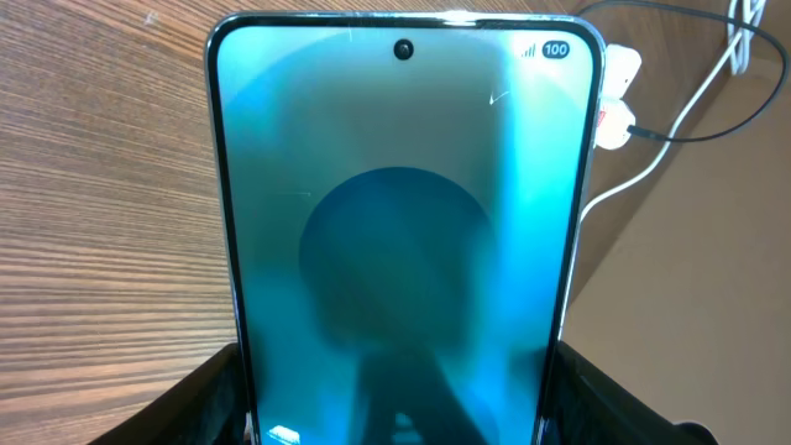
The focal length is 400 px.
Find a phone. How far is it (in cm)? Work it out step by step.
Pixel: (404, 121)
Endpoints: (225, 228), (576, 228)
Size in the image = 576 − 225 = 351 px
True size ≈ 7.0 cm
Distance from the camera = focal length × true size / size in the image = 400 × 7.0 / 351 = 8.0 cm
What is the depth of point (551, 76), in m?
0.072
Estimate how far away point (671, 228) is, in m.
0.736
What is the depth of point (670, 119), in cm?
64.9
